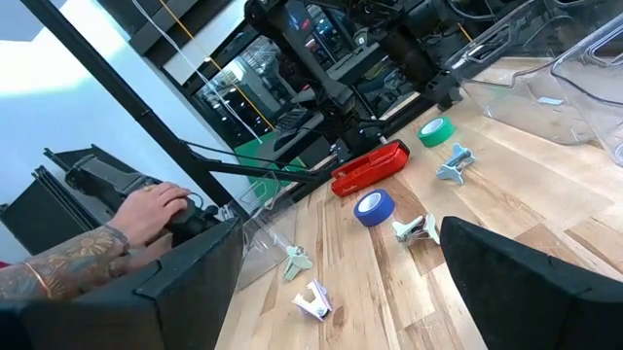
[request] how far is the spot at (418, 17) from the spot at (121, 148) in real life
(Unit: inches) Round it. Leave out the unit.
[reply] 131
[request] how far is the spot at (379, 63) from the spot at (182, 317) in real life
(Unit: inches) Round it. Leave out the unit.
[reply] 50
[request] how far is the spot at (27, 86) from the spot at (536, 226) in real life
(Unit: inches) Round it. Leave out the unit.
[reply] 149
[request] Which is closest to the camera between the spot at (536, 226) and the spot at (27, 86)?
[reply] spot at (536, 226)
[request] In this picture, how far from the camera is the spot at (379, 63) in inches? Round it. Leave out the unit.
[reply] 48
